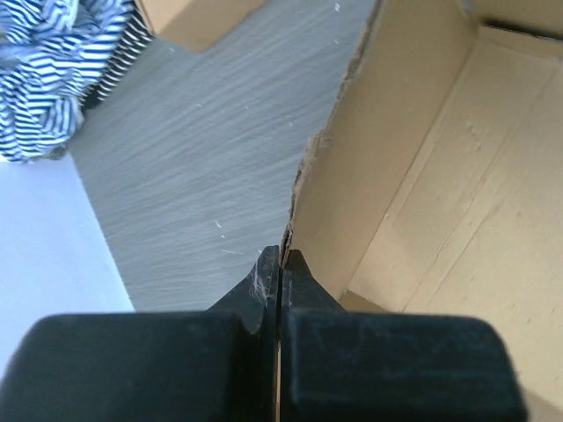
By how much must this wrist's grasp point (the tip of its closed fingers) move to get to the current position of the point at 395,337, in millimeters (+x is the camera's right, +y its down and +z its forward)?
(13, -5, -116)

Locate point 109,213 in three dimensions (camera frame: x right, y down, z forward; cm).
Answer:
(-27.1, 0.1, 53.9)

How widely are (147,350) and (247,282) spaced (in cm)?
7.1

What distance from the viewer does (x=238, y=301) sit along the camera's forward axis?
0.088 metres

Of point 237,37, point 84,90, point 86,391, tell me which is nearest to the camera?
point 86,391

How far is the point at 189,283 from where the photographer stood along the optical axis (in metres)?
0.495

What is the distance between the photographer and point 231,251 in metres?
0.441

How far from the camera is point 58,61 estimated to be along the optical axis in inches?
15.06

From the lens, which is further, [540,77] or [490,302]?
[490,302]

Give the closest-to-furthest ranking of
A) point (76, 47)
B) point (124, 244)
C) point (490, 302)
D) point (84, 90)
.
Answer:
point (490, 302) < point (76, 47) < point (84, 90) < point (124, 244)

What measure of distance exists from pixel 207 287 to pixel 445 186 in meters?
0.331

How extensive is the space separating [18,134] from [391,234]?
51.5 centimetres

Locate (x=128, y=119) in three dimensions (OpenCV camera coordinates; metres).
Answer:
(-0.207, -0.127, 0.463)

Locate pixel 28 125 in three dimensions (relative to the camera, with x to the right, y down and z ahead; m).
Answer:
(-0.353, -0.122, 0.475)

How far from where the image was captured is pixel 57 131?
18.53 inches

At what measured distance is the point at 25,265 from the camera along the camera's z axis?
0.512 meters

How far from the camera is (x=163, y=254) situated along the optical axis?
50.5 centimetres

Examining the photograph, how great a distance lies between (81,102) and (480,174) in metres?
0.496

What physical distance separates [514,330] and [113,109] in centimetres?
53.2

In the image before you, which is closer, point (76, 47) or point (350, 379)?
point (350, 379)

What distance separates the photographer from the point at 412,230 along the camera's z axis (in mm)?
322

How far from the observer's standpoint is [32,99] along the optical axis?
1.436 ft

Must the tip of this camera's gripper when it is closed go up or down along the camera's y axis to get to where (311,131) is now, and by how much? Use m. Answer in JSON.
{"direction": "up", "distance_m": 0.099}

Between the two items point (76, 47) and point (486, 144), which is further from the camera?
point (76, 47)

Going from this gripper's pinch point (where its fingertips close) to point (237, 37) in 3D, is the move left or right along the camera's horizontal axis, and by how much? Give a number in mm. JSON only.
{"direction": "left", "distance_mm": 45}

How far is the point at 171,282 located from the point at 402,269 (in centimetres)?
33.6

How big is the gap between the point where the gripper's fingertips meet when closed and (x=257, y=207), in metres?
0.257
